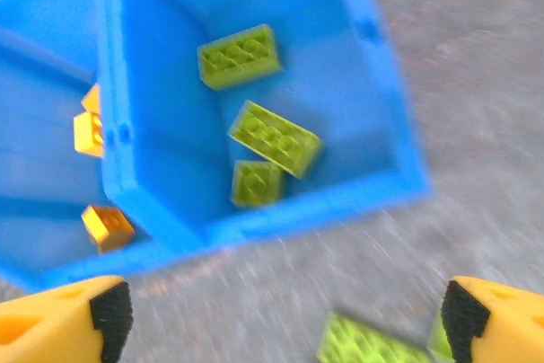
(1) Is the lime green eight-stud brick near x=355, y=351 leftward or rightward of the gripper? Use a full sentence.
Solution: To line up with the lime green eight-stud brick near x=355, y=351, the gripper must shift right.
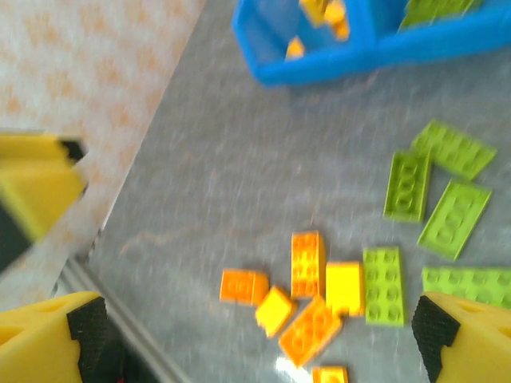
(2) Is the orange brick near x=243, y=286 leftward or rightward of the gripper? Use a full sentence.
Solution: To line up with the orange brick near x=243, y=286, the gripper must shift left.
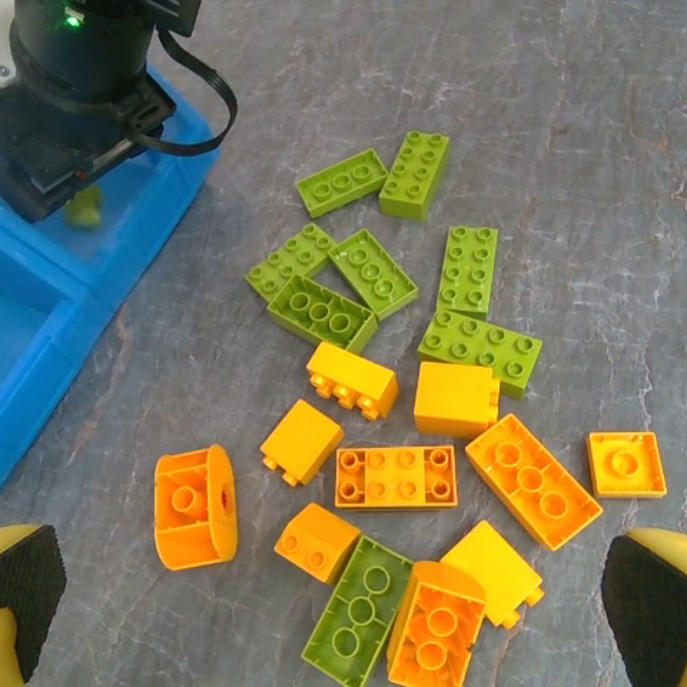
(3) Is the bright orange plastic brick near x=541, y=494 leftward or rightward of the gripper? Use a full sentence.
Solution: To line up with the bright orange plastic brick near x=541, y=494, the gripper must shift right.
